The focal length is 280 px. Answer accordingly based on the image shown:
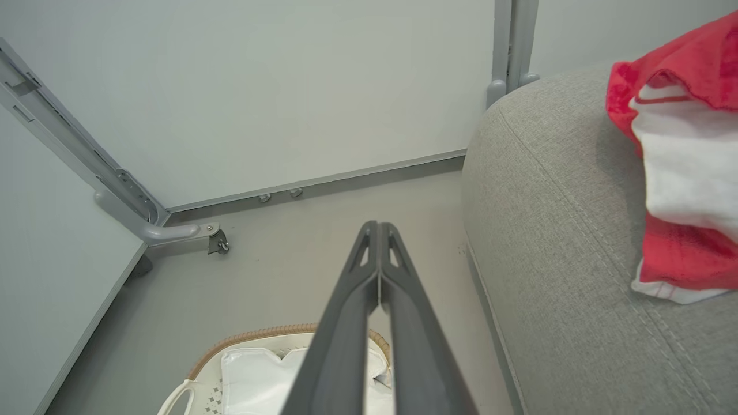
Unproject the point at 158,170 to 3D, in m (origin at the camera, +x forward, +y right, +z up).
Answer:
(0.702, -0.531, 0.087)

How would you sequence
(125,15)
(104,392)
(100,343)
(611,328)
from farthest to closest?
(100,343) → (104,392) → (125,15) → (611,328)

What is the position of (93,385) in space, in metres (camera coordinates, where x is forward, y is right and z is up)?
(0.540, -0.561, -0.367)

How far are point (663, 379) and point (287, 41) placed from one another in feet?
2.035

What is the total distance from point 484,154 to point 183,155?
68.3 centimetres

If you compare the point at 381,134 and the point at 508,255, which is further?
the point at 381,134

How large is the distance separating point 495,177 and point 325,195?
553 millimetres

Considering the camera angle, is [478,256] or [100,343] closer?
[478,256]

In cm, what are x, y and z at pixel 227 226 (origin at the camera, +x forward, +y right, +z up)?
(79.6, -39.9, -6.1)

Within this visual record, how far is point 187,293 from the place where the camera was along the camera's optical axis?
0.652 metres

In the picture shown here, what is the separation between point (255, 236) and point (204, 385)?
16.20 inches

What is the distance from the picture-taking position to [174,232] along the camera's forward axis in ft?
2.257

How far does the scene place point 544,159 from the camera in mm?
246

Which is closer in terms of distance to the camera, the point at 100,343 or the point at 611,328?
the point at 611,328

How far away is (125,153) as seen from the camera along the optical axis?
26.13 inches

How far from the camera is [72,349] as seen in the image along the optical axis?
514mm

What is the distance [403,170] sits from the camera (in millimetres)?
776

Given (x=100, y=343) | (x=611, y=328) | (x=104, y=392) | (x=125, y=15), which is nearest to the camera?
(x=611, y=328)

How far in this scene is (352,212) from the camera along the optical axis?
0.709 metres

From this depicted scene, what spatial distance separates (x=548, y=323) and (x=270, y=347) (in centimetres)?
34.1

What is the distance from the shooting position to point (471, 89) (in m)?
0.577

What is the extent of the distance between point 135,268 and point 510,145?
888 mm

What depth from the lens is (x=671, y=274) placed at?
0.437 feet
